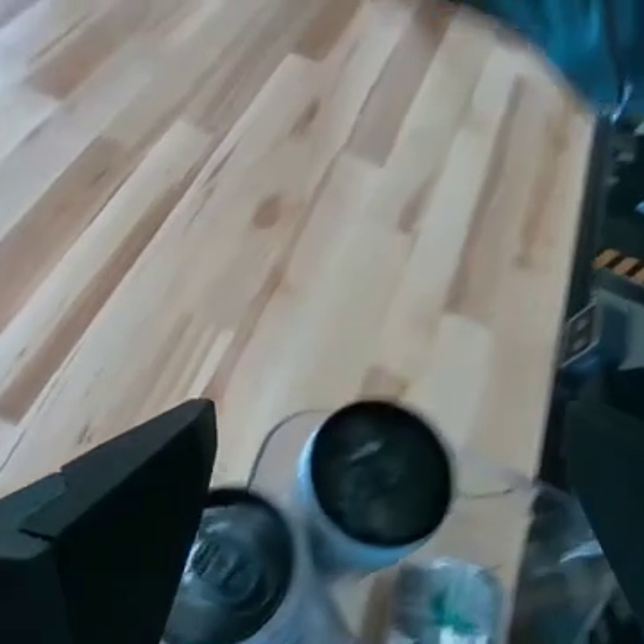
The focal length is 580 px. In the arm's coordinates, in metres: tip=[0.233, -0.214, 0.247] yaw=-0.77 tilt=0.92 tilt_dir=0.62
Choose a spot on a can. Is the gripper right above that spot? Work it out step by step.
Can: pixel (247, 578)
Spot straight below the gripper: (309, 538)
Gap right in the image ~ -0.019 m
Gap up in the image ~ -0.012 m
Image right, in the arm's axes = (cos(yaw), sin(yaw)) = (cos(-0.77), sin(-0.77)) = (0.718, -0.696)
Image up, in the arm's axes = (-sin(yaw), cos(yaw)) = (0.696, 0.718)
Move = gap right * image right + gap up * image up = -0.019 * (0.718, -0.696) + (-0.012) * (0.696, 0.718) = (-0.022, 0.005) m
Target = tip + move = (0.233, -0.214) + (-0.022, 0.005) = (0.211, -0.209) m
Distance to move = sqrt((-0.022)**2 + 0.005**2) = 0.023 m
Lined up (within 0.02 m)? 0.023 >= 0.02, so no
